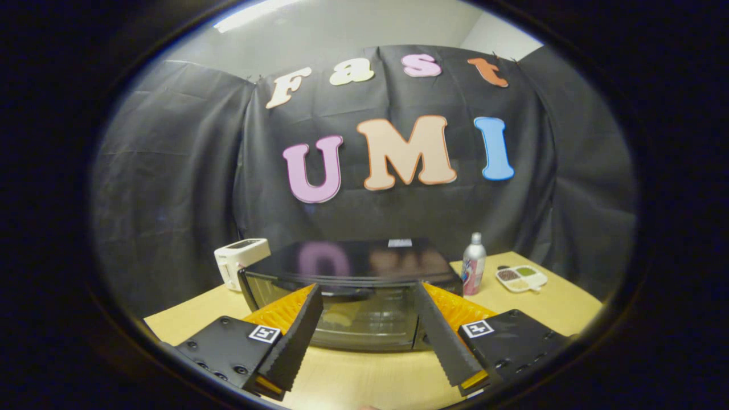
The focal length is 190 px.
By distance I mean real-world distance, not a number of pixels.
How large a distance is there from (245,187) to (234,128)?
0.416 metres

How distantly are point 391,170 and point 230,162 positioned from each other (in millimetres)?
841

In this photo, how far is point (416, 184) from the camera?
0.664m

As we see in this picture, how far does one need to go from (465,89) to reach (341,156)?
2.204 feet

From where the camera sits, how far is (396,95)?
633mm

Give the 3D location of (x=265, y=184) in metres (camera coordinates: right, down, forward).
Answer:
(-0.504, -0.154, 0.801)

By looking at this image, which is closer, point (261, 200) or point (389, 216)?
point (389, 216)

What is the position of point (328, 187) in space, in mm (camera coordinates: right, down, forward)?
(-166, -115, 736)

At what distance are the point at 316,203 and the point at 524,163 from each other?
36.64 inches

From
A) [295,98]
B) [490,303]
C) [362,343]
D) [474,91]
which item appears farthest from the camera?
[295,98]

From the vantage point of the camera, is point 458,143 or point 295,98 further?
point 295,98

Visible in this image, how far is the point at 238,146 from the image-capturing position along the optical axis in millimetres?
790

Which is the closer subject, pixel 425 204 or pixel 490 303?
pixel 490 303

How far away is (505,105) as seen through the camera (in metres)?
0.534

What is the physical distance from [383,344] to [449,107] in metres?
0.876

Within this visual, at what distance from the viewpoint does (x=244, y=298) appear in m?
0.419

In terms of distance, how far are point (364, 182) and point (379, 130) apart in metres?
0.242

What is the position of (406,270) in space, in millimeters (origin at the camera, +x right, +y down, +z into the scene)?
(50, 89, 233)

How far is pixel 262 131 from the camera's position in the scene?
0.784 meters

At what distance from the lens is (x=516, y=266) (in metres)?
0.452

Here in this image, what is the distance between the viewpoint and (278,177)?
78.6 centimetres

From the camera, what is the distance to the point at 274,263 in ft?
0.912

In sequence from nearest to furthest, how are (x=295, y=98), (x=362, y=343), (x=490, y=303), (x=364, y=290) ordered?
(x=364, y=290)
(x=362, y=343)
(x=490, y=303)
(x=295, y=98)
